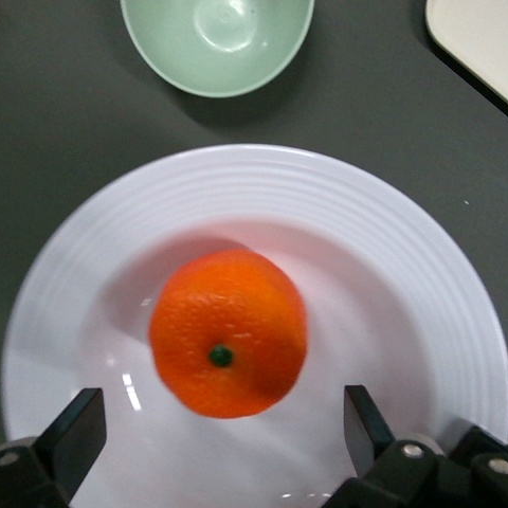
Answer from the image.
Given the orange seen at <227, 334>, is the plate seen at <407, 274> left or right of it in the image? Format: JSON
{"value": "right"}
Is the orange seen at <227, 334> narrow enough to fit between the fingers when they open to 0.03 m? Format: JSON
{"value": false}
